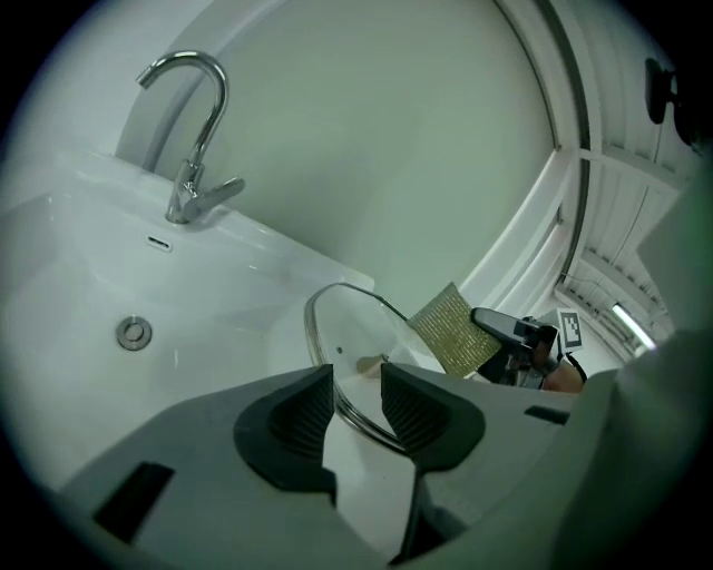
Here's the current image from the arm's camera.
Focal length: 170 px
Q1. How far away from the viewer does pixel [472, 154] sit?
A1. Its depth is about 0.549 metres.

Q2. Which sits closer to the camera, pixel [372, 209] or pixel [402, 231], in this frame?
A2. It's pixel [372, 209].

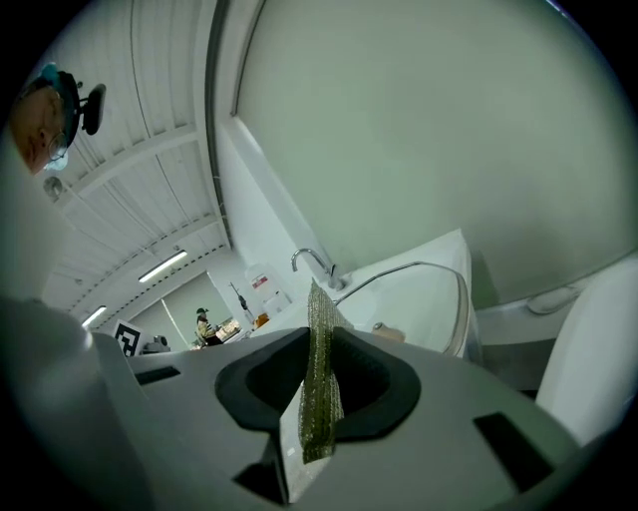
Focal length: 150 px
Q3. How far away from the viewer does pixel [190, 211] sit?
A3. Its depth is about 2.255 metres.

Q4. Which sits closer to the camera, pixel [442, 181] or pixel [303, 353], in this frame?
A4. It's pixel [303, 353].

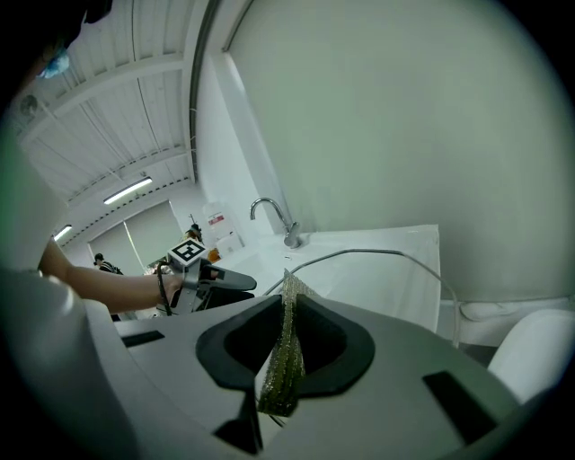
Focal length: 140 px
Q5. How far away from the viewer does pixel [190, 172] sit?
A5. Its depth is about 3.095 metres.

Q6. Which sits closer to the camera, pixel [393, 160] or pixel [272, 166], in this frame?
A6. It's pixel [393, 160].

